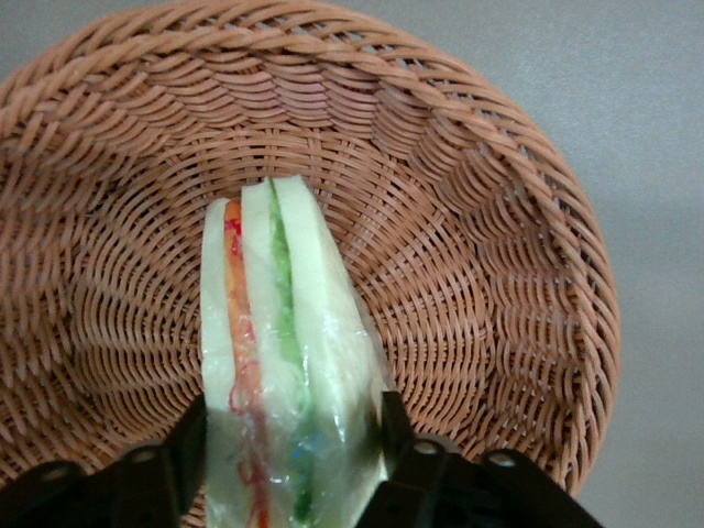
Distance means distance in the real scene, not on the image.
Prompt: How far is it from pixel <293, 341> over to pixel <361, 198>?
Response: Looks like 8.4 centimetres.

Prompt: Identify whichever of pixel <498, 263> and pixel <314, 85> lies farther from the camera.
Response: Pixel <498, 263> is the farther one.

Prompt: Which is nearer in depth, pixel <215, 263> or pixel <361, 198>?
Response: Looks like pixel <215, 263>.

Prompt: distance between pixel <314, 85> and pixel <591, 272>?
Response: About 12.7 centimetres.

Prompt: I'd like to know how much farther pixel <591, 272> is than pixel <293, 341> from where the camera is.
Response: 2.2 centimetres farther.

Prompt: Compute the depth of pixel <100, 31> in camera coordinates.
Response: Estimated at 14.0 centimetres.

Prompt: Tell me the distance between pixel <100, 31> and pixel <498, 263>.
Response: Best guess: 17.7 centimetres.

